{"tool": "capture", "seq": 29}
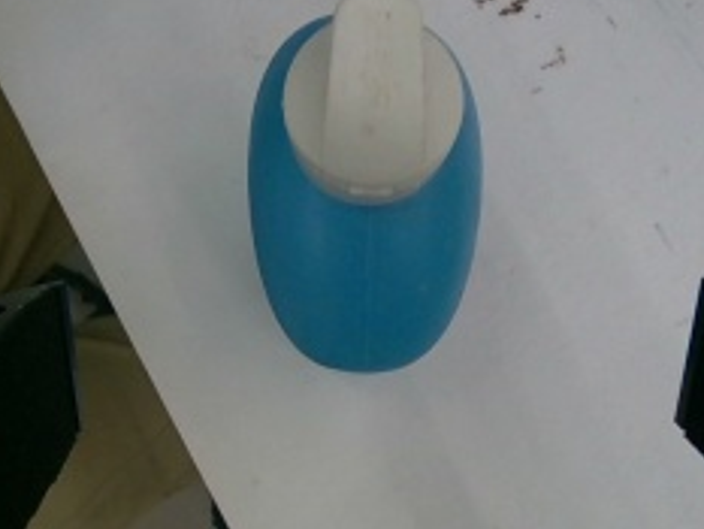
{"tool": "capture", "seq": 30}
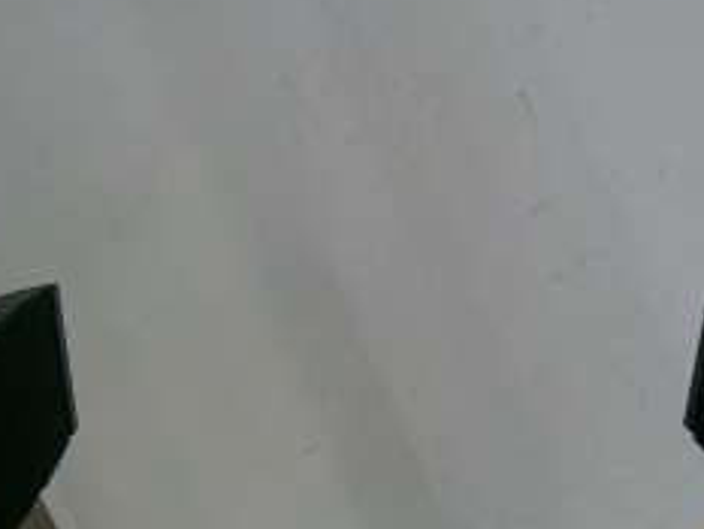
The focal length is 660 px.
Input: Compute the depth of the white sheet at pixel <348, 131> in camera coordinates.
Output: Approx. 258 millimetres.
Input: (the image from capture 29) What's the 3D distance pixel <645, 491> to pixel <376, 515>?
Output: Approx. 119 millimetres.
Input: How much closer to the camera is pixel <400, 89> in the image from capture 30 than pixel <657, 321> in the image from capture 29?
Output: 47 millimetres.
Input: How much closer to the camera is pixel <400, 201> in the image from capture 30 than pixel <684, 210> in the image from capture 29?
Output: 56 millimetres.
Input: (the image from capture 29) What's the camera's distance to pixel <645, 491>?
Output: Approx. 297 millimetres.
